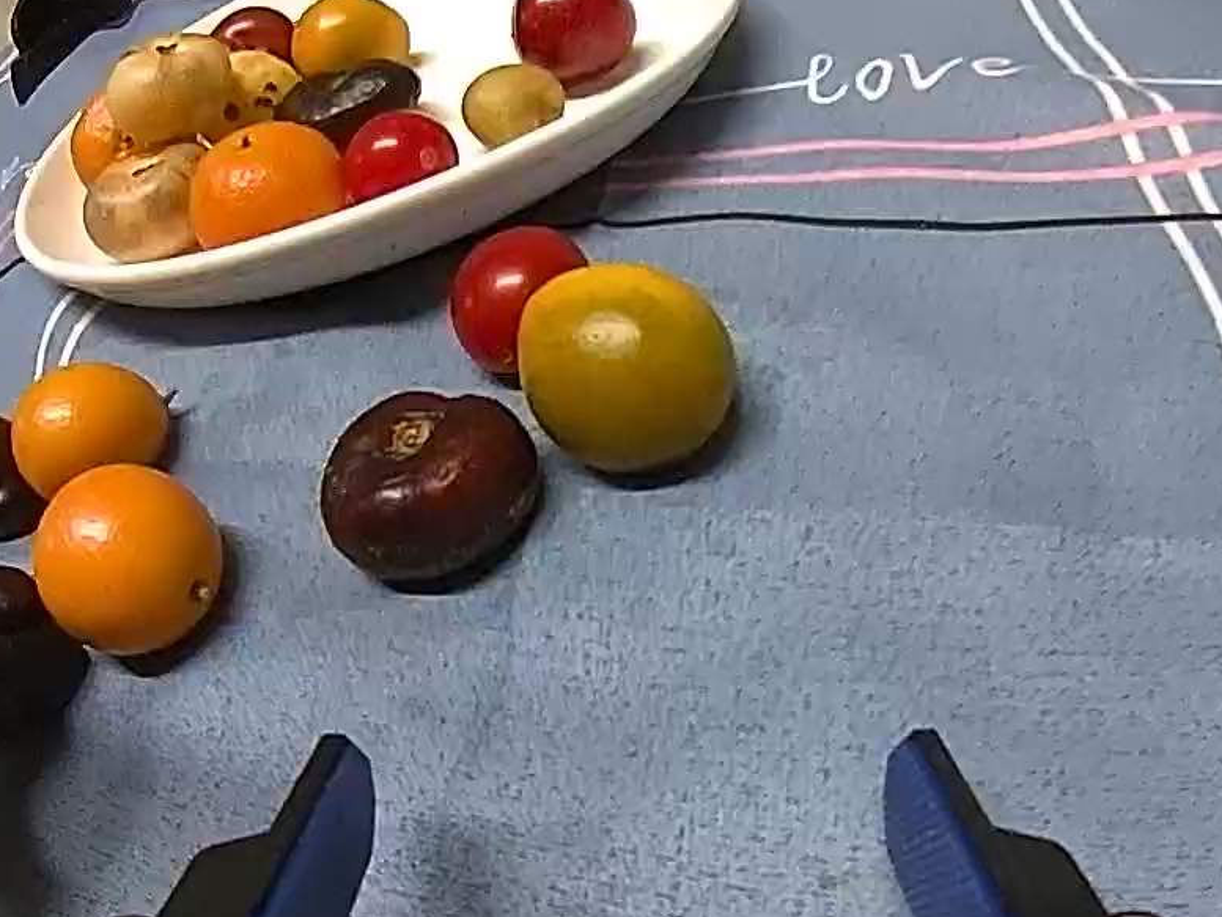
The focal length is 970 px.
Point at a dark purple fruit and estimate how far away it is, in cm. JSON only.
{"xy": [433, 482], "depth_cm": 16.4}
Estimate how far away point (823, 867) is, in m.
0.13
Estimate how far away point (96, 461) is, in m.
0.20
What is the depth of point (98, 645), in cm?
16.4
